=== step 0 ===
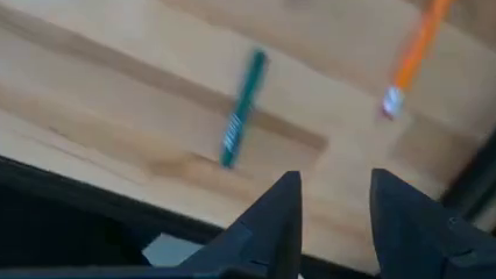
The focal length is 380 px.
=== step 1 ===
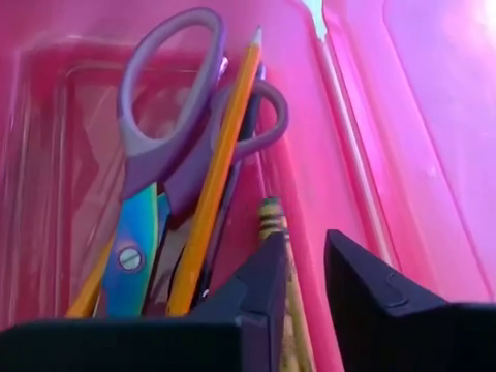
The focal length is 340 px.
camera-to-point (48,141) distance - 15.0 cm.
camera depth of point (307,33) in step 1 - 21.8 cm.
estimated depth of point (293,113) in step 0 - 22.1 cm.
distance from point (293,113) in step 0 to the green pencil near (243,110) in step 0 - 3.0 cm.
